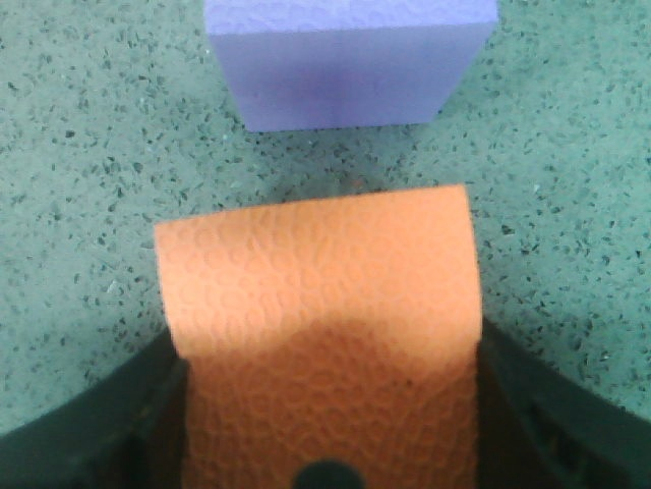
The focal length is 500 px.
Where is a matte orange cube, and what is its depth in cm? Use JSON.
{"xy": [323, 318], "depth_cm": 9.2}
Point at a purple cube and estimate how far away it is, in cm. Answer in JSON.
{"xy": [306, 63], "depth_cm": 11.4}
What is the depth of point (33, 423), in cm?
7.0
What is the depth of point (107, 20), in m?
0.165
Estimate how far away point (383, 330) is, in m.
0.093
